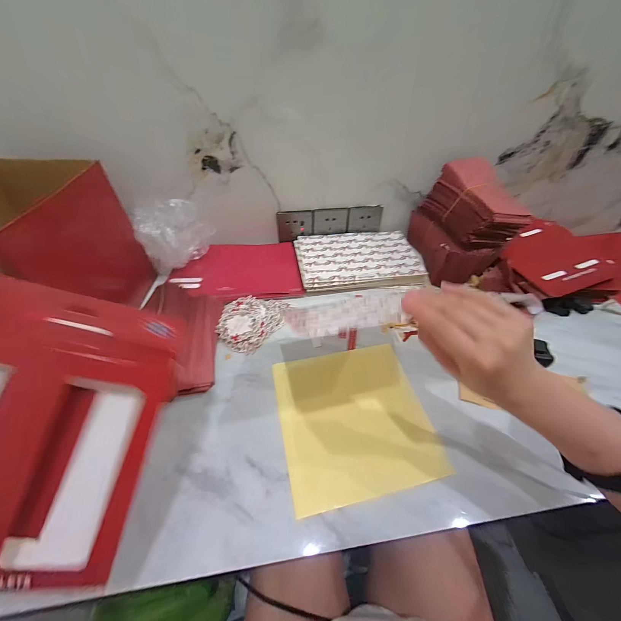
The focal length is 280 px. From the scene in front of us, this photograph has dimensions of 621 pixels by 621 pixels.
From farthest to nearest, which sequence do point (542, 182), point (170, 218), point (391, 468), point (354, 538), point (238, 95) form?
point (542, 182), point (170, 218), point (238, 95), point (391, 468), point (354, 538)

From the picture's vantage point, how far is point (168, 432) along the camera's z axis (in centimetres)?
39.0

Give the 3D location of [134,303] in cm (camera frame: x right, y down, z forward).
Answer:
(-37.3, -1.5, 58.7)

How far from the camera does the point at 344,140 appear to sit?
0.568 m

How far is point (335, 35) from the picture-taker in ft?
1.549

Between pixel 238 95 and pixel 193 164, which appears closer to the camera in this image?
pixel 238 95

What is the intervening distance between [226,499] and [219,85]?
65.0 centimetres

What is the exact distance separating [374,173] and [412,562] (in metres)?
0.718

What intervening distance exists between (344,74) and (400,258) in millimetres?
363

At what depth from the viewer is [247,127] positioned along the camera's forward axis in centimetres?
52.6

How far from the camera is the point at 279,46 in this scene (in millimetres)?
476

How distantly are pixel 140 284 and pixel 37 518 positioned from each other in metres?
0.445

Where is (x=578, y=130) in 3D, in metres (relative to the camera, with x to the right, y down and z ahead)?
(0.577, -0.388, 0.594)

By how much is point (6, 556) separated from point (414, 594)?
49.2cm

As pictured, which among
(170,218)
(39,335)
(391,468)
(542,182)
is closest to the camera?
(39,335)

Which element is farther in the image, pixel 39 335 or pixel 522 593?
pixel 522 593

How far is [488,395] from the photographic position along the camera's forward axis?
265mm

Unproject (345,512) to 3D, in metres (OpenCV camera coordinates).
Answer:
(0.042, 0.240, 0.328)

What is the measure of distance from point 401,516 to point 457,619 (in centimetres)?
20.8

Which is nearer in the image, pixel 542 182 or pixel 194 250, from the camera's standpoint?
pixel 194 250

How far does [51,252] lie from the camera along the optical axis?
0.432m

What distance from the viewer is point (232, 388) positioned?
0.438 m

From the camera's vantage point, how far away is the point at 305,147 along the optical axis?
570 mm
